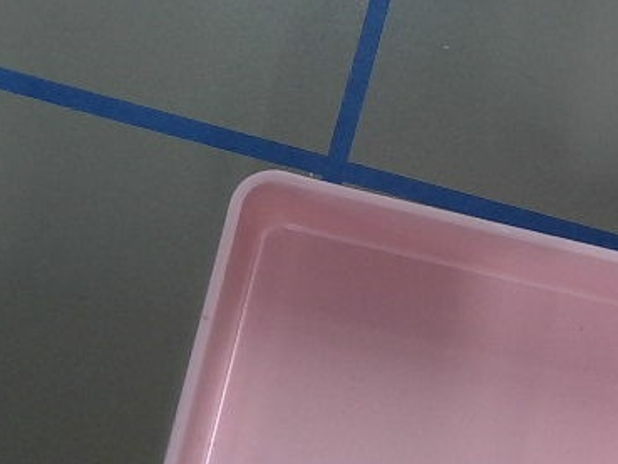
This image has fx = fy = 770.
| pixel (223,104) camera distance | 37.3 cm. |
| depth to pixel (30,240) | 36.6 cm. |
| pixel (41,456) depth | 36.1 cm. |
